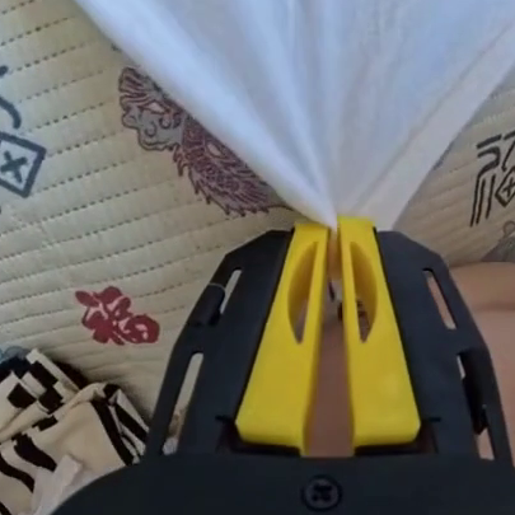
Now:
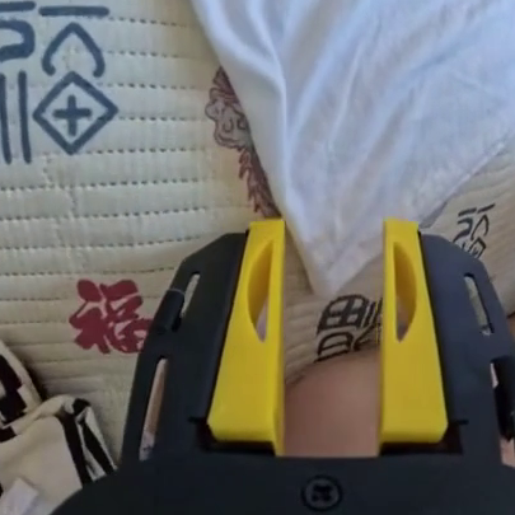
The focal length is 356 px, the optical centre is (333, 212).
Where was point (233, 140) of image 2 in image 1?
[160, 142]
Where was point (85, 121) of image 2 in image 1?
[25, 167]
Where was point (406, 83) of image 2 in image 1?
[356, 12]
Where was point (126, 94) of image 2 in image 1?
[46, 133]
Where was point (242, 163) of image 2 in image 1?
[177, 161]
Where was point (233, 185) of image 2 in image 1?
[175, 184]
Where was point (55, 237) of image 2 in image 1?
[42, 264]
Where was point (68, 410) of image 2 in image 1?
[100, 395]
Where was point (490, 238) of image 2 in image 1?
out of view
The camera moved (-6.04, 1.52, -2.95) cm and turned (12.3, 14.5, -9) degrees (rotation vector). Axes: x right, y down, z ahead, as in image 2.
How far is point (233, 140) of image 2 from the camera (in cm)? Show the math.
In image 1: (160, 142)
Lens distortion: too large to triangulate
Estimated depth ~ 15.3 cm
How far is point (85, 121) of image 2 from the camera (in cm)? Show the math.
In image 1: (25, 167)
Lens distortion: too large to triangulate
Estimated depth ~ 11.6 cm
